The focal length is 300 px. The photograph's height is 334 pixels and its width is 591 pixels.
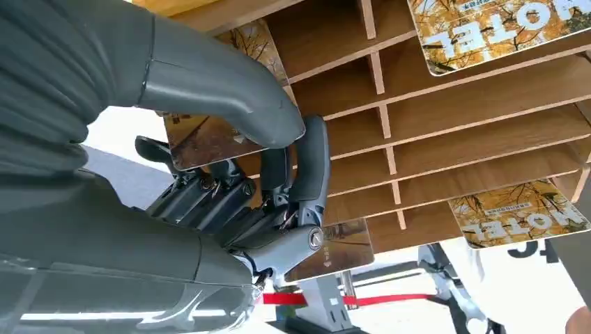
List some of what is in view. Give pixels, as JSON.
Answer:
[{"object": "glossy autumn-print card", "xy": [209, 131]}]

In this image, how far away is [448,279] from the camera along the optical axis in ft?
5.655

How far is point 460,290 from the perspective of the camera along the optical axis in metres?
1.673

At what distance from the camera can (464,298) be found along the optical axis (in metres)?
1.648
